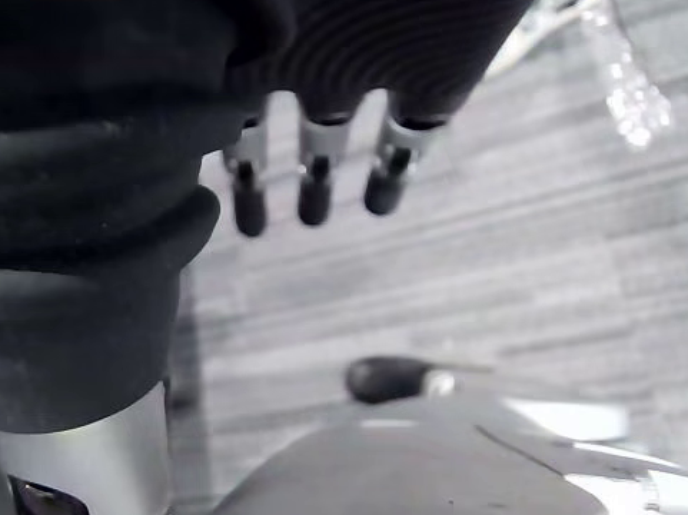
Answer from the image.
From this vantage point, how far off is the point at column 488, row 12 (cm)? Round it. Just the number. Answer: 7
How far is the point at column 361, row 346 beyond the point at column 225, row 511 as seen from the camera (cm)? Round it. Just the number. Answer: 48
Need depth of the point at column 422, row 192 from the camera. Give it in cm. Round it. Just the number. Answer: 60
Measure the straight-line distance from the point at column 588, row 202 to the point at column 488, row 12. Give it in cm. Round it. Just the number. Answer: 56
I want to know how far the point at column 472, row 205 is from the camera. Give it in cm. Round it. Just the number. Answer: 58
